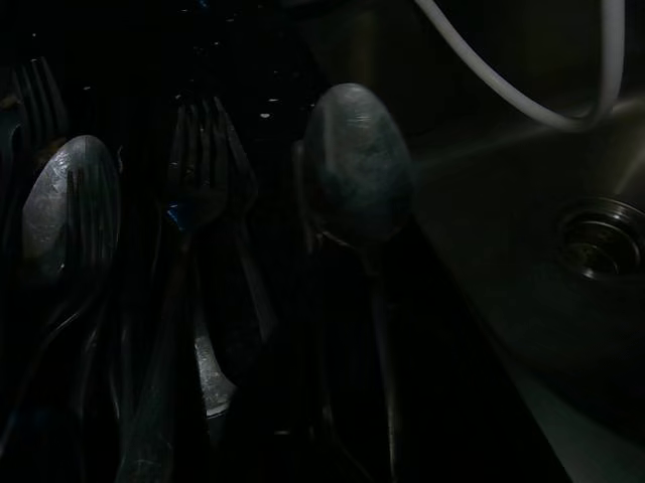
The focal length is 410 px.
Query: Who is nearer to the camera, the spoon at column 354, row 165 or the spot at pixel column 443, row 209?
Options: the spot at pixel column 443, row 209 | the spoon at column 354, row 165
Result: the spoon at column 354, row 165
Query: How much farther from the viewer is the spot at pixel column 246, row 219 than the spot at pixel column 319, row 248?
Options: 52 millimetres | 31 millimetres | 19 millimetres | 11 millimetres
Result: 31 millimetres
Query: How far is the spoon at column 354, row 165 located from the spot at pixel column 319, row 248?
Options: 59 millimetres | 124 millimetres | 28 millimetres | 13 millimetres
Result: 28 millimetres
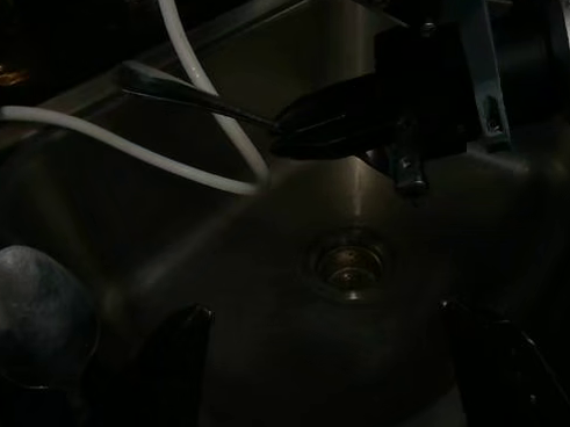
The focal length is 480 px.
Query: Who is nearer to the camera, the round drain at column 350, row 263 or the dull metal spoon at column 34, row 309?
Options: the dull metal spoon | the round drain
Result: the dull metal spoon
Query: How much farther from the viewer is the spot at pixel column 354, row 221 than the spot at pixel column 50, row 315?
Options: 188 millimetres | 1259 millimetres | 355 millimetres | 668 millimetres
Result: 355 millimetres
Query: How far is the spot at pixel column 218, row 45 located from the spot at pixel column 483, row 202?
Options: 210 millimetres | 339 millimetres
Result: 339 millimetres
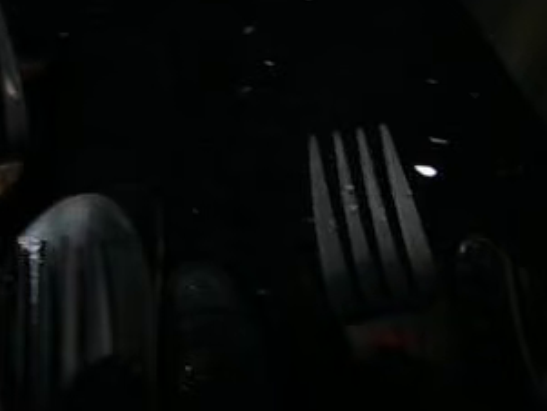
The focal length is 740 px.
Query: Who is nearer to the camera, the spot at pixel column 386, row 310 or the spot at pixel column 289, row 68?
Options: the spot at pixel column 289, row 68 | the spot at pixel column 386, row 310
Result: the spot at pixel column 386, row 310
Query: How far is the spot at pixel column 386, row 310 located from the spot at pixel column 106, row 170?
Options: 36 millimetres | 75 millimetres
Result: 75 millimetres
